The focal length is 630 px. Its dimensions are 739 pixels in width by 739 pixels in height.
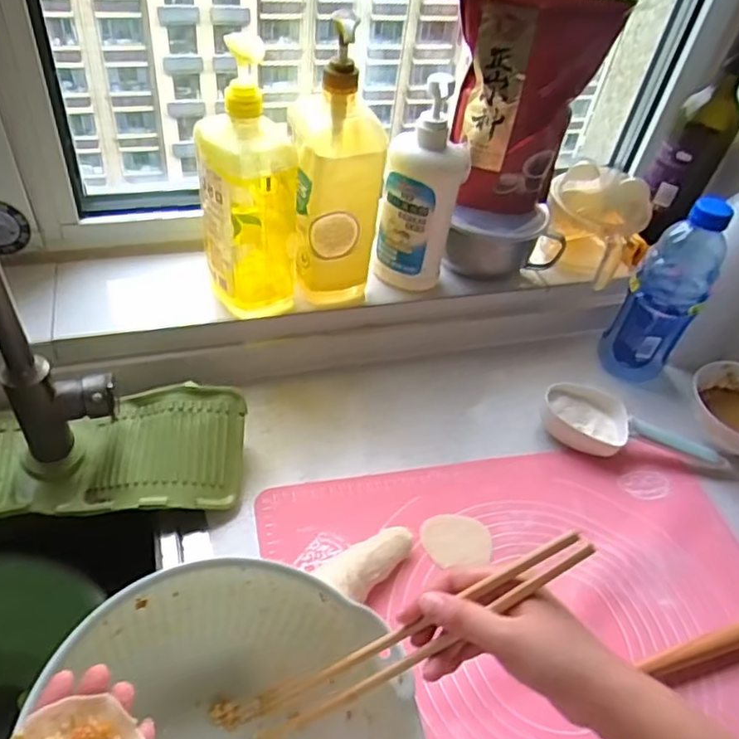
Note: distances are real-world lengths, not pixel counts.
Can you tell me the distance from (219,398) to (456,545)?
0.282 metres

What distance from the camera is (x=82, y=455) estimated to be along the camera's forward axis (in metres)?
0.638

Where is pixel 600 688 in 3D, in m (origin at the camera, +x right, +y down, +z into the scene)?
(0.128, 0.178, 0.359)

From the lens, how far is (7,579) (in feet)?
2.314

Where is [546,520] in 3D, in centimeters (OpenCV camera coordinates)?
(18.7, 16.0, 67.9)

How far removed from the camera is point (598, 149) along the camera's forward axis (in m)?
1.052

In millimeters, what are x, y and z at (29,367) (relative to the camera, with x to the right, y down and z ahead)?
(-304, -2, 550)

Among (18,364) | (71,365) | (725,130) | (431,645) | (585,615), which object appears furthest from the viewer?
(725,130)

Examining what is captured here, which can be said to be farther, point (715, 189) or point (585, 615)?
point (715, 189)

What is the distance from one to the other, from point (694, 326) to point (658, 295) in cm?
8.4

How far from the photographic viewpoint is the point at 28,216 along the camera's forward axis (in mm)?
691

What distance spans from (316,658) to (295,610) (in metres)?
0.044

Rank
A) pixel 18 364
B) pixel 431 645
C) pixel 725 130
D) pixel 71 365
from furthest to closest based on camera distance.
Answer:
pixel 725 130, pixel 71 365, pixel 18 364, pixel 431 645

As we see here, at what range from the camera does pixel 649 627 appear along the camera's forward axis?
0.614 meters

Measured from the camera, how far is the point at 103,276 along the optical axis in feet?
2.664

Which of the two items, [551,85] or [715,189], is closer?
[551,85]

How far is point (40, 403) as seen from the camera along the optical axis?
1.889 ft

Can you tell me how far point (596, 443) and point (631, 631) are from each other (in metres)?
0.200

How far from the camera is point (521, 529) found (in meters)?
0.667

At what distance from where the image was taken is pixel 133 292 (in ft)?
2.772

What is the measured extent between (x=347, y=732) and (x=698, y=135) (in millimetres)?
770

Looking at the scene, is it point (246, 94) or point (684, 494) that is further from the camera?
point (684, 494)

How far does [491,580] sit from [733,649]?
0.336m
